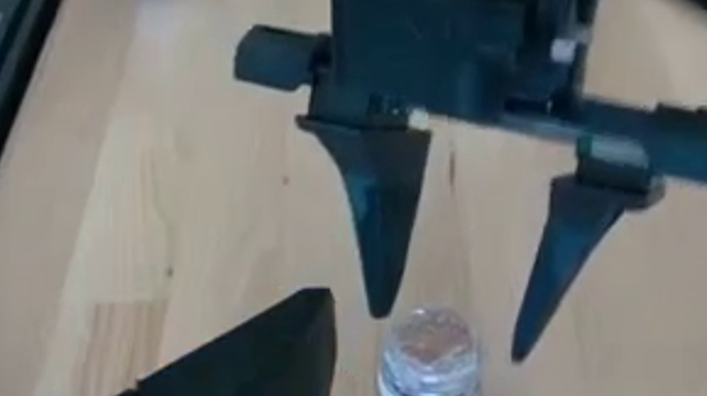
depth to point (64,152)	17.4 inches
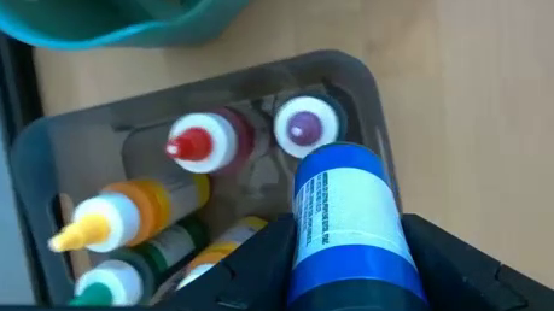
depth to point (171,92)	11.1 inches
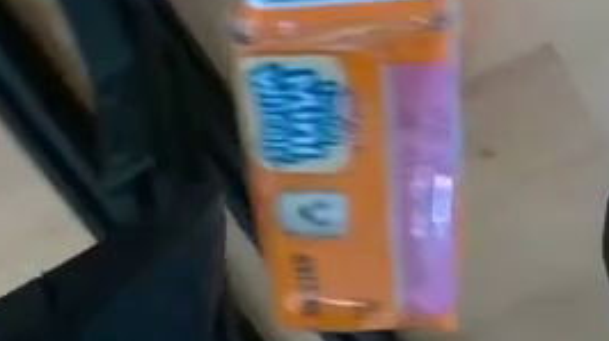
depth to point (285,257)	5.8 inches
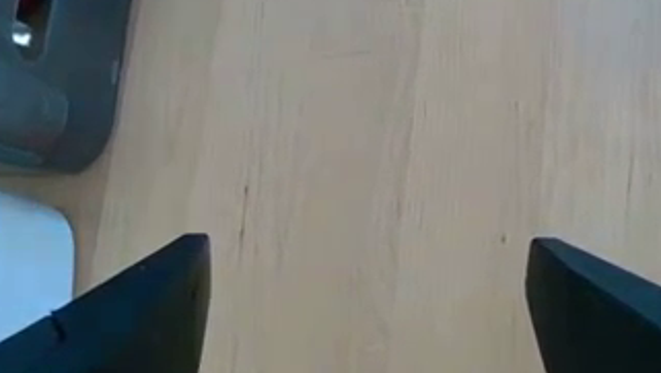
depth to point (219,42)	11.5 inches
